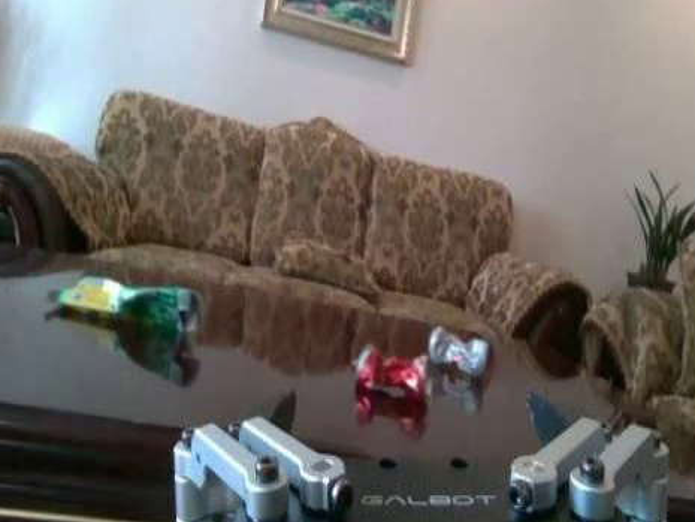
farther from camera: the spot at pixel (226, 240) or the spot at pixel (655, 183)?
The spot at pixel (655, 183) is farther.
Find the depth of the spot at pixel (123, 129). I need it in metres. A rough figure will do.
I'd say 2.3 metres.
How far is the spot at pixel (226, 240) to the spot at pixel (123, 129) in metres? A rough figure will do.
Best guess: 0.6 metres.
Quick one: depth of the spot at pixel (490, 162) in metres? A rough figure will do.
The spot at pixel (490, 162) sits about 2.8 metres away.
